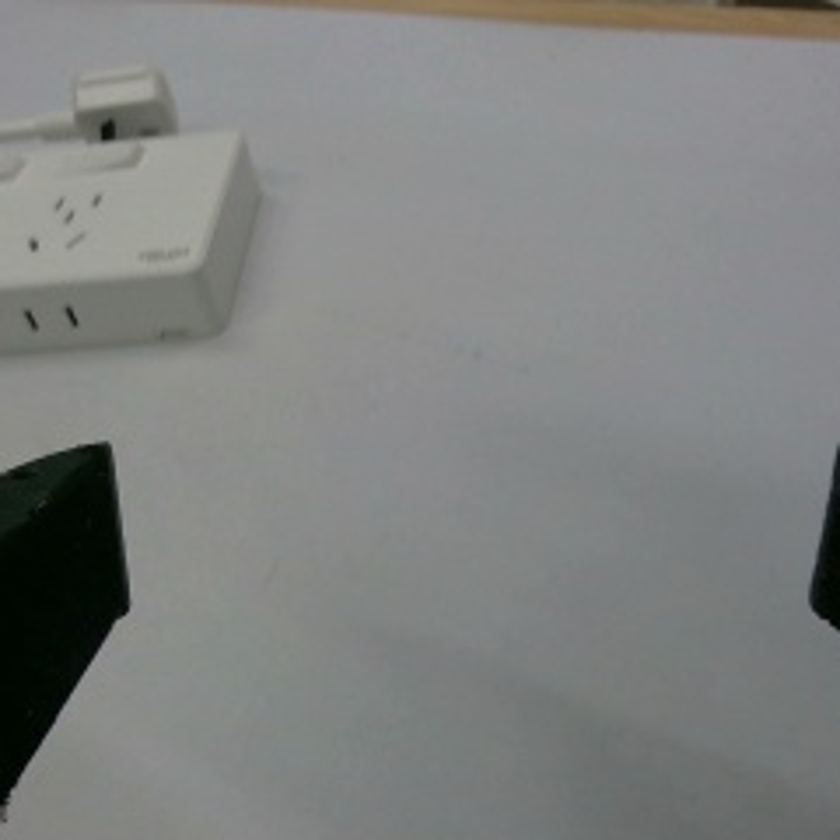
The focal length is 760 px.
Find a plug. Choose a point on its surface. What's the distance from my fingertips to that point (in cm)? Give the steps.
Where the fingertips would meet: pixel (461, 463), depth ≈ 11.2 cm
Plug: pixel (120, 96), depth ≈ 28.5 cm
Forward = object depth − fingertip depth = 28.5 − 11.2 = 17.3 cm
Right of the fingertips ≈ -11.4 cm
Down from the fingertips ≈ -12.8 cm
Total distance = √(forward² + right² + down²) = √(17.3² + (-11.4)² + (-12.8)²) = 24.4 cm
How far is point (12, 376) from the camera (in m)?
0.23
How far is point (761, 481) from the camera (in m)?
0.17
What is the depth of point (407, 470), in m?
0.19
